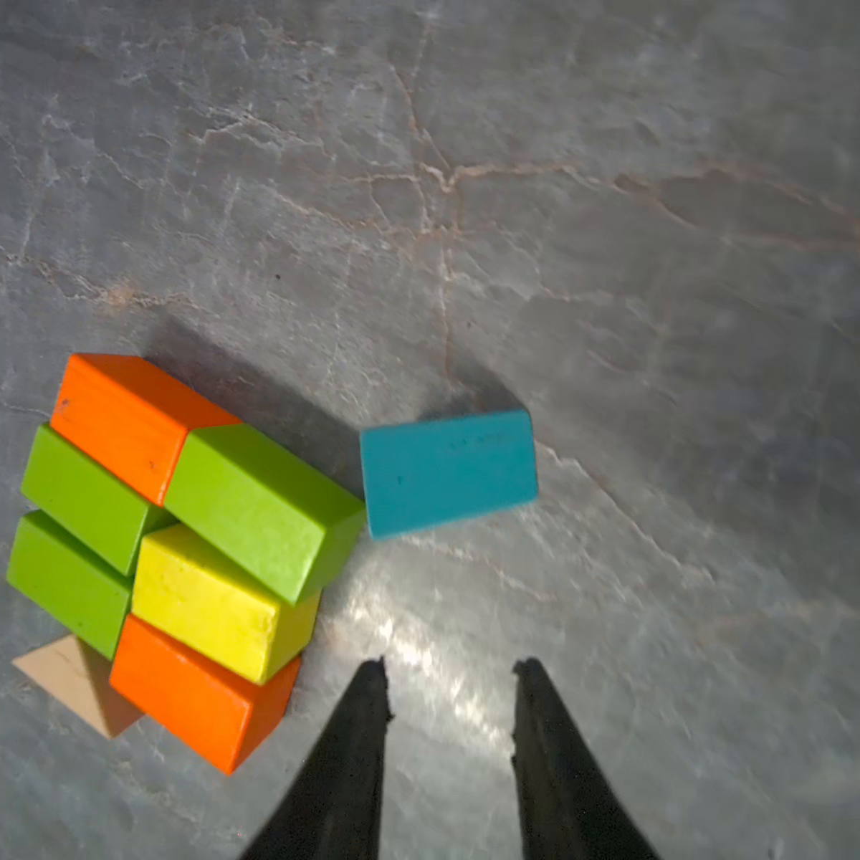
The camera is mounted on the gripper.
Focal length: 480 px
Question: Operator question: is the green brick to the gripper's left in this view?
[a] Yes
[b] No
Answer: a

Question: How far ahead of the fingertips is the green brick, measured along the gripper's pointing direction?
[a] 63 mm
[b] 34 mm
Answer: a

